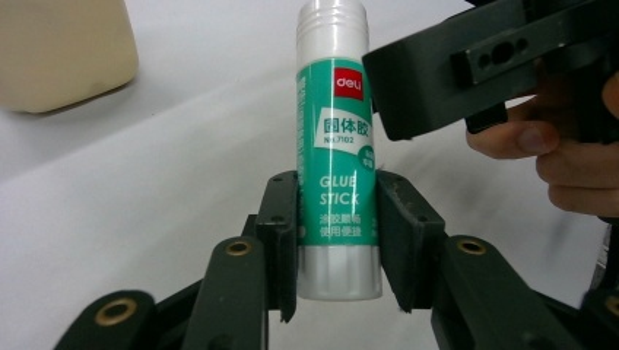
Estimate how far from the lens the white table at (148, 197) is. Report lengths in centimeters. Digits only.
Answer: 17.4
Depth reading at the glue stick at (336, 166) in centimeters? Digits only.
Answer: 7.9
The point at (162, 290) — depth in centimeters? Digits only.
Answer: 14.7
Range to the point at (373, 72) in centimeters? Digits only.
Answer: 7.9
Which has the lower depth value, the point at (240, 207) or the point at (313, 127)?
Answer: point at (313, 127)
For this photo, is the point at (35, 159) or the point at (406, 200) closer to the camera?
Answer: point at (406, 200)
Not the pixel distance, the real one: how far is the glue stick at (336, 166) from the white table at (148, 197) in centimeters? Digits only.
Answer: 13.6
